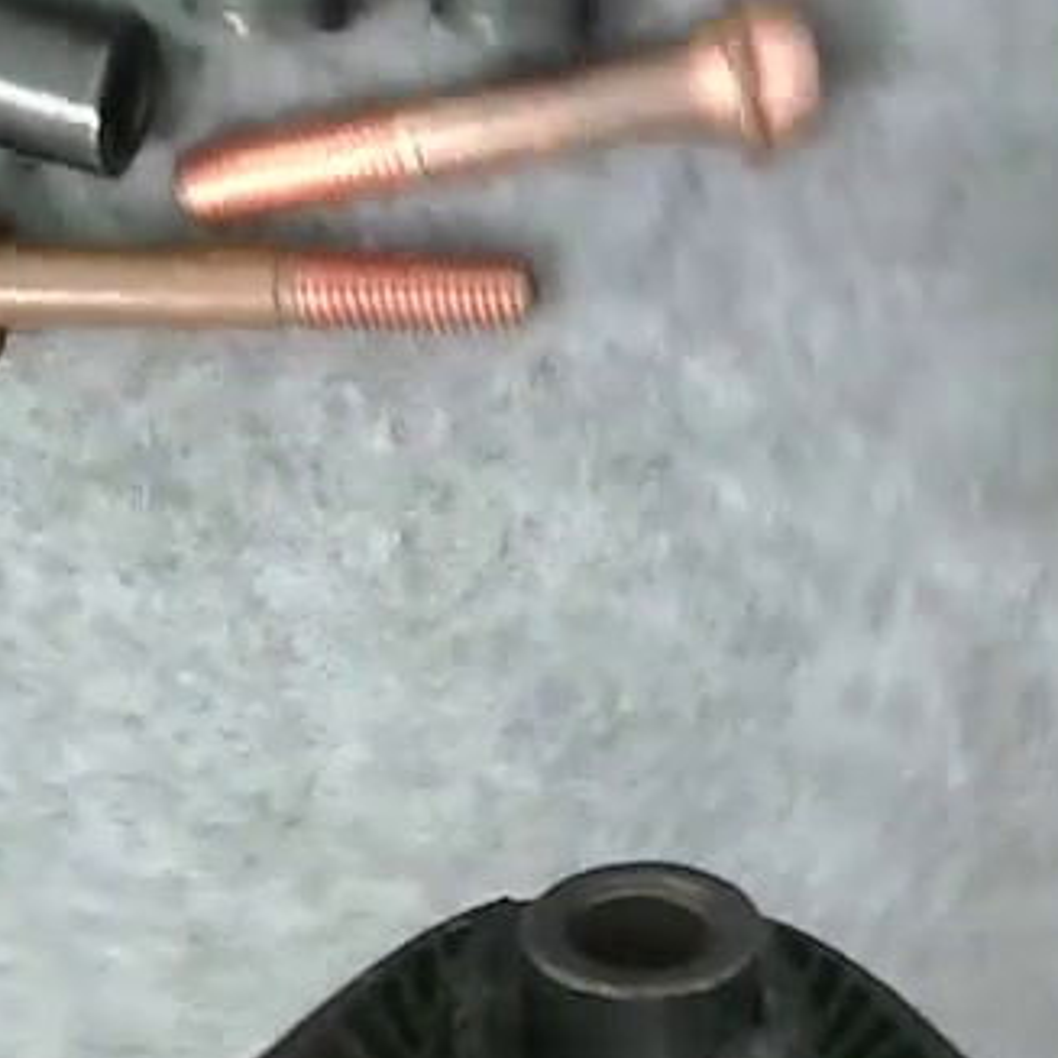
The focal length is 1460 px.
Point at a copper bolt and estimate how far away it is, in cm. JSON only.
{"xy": [736, 79], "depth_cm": 15.8}
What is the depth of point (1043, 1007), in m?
0.234
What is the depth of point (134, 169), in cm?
17.6
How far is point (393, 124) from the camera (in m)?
0.166
